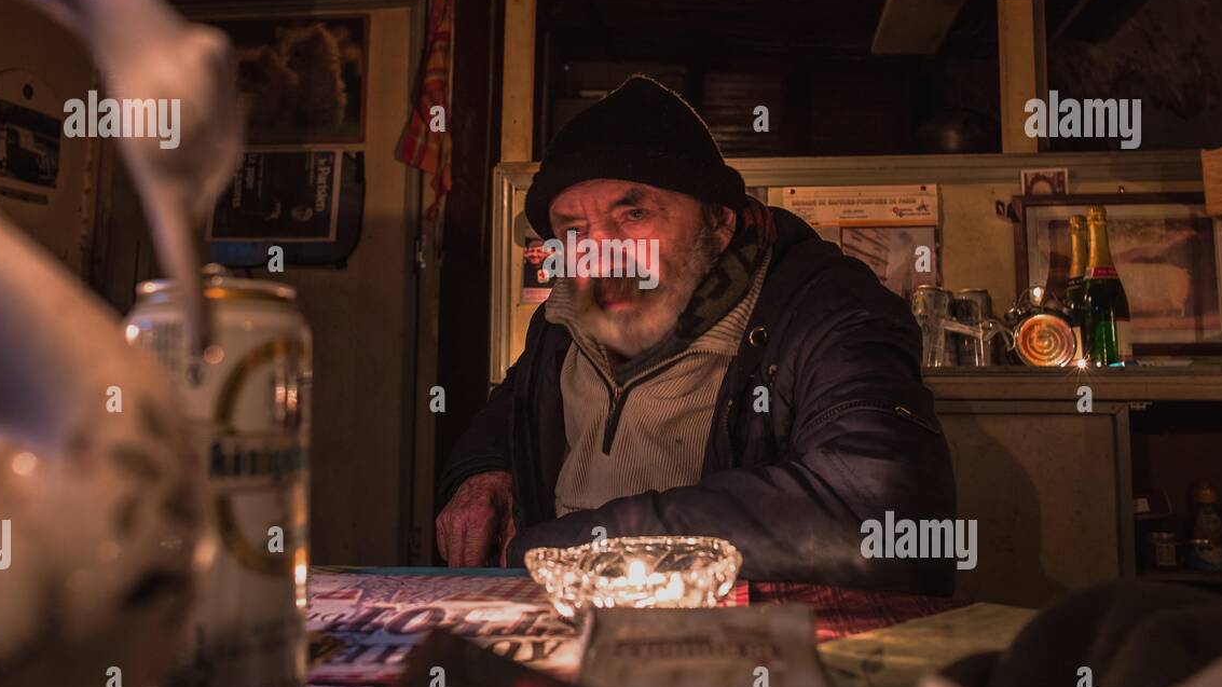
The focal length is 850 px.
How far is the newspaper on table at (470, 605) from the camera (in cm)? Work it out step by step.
Endpoints: (307, 634), (581, 634)
Physical size ≈ 21.4 cm
Size in the image = 581 - 307 = 274 px
Distance from the camera = focal length · physical size / size in the image = 850 · 21.4 / 274 = 66.4 cm
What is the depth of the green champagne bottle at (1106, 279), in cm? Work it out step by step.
Endpoints: (1102, 206), (1105, 367)
Physical size ≈ 39.1 cm
Size in the image = √((1105 - 1102)² + (367 - 206)²) = 161 px
Distance from the camera = focal length · physical size / size in the image = 850 · 39.1 / 161 = 206.4 cm
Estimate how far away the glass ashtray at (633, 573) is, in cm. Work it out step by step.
Endpoints: (530, 577), (741, 558)
Physical size ≈ 16.8 cm
Size in the image = √((741 - 530)² + (577 - 558)²) = 212 px
Distance from the camera = focal length · physical size / size in the image = 850 · 16.8 / 212 = 67.4 cm
